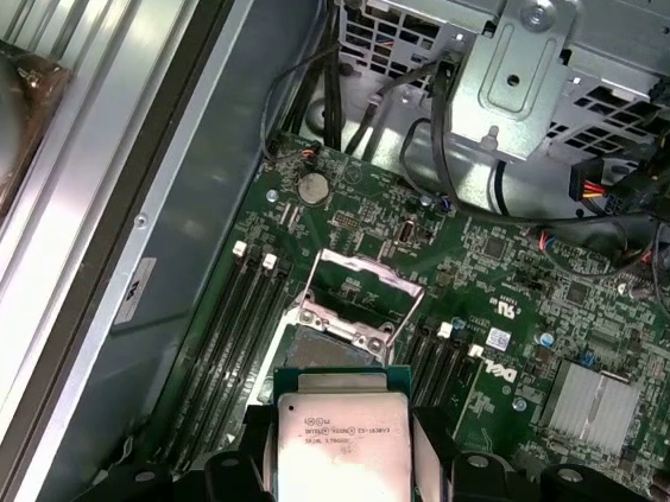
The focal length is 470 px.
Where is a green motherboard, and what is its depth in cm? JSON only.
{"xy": [512, 341], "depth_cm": 29.6}
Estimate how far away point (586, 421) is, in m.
0.280
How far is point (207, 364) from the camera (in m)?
0.299
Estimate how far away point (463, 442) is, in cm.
28.9
